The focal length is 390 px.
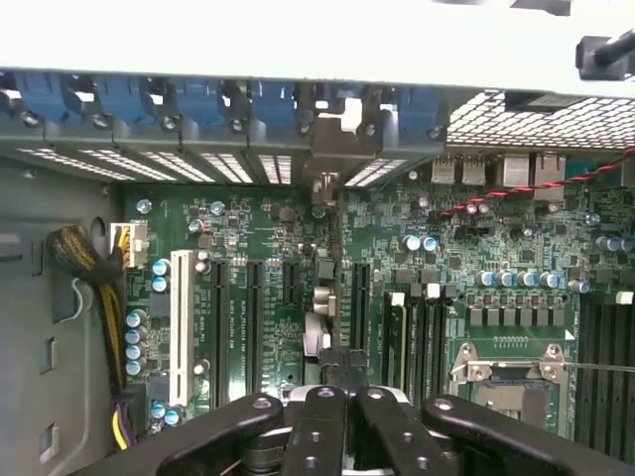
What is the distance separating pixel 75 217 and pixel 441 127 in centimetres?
16.7

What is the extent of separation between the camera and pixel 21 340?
0.149 metres

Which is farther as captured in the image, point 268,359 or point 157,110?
point 268,359

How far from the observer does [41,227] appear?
159mm

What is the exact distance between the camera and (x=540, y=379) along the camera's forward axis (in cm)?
23.9

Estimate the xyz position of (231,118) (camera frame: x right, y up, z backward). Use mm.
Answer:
(-25, 37, -117)

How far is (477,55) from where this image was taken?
0.081 meters

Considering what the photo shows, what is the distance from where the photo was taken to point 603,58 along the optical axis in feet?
0.271

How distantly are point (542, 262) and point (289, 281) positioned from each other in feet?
0.510

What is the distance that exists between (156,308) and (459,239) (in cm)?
18.2

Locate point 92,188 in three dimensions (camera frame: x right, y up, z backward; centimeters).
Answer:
(-11.4, 2.8, -19.8)

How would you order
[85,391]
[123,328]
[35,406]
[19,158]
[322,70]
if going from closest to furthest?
[322,70] → [19,158] → [35,406] → [85,391] → [123,328]

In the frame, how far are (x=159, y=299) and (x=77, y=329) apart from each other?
0.140ft

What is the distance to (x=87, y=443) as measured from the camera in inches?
7.81

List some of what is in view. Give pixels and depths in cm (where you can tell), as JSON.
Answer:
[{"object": "green motherboard", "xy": [259, 239], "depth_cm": 22.7}, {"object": "gpu", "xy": [316, 317]}]

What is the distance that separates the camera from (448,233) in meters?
0.234

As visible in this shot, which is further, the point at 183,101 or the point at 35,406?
the point at 35,406

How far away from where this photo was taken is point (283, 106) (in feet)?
0.357
